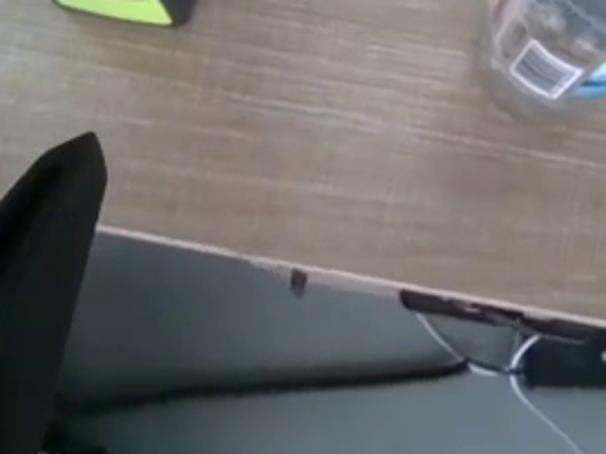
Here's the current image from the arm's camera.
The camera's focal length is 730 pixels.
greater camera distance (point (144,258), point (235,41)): point (144,258)
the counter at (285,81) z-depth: 31.2 cm
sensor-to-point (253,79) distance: 31.3 cm
